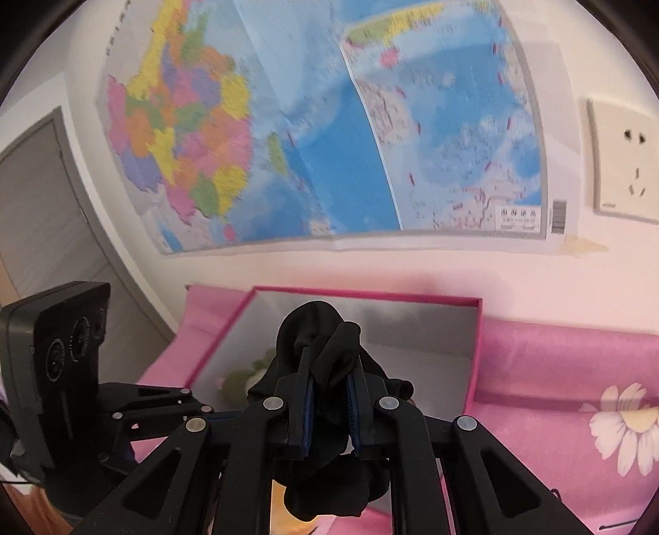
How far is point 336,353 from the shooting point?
0.106 metres

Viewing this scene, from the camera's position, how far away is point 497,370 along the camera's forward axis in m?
0.208

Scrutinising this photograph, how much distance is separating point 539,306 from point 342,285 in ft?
0.756

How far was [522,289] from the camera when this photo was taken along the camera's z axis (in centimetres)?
18.5

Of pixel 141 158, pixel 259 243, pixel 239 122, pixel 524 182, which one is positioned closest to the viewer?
pixel 524 182

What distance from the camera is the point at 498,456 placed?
5.0 centimetres

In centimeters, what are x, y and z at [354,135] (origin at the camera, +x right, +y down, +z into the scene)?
(1.9, -12.6, 17.9)

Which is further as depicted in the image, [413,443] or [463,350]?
[463,350]

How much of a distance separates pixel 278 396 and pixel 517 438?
22.8 cm

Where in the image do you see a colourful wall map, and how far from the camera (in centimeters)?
(321, 136), 19.3 centimeters

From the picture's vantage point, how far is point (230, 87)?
188 mm

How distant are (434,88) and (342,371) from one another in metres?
0.187

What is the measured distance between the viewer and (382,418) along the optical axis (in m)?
0.076

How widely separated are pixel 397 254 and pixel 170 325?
60.60 inches

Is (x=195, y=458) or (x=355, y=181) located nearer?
(x=195, y=458)

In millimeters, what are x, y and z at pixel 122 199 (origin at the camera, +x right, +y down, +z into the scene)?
(-744, -322, 630)

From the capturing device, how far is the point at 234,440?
0.061 metres

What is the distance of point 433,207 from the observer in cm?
18.9

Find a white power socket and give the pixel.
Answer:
(626, 160)
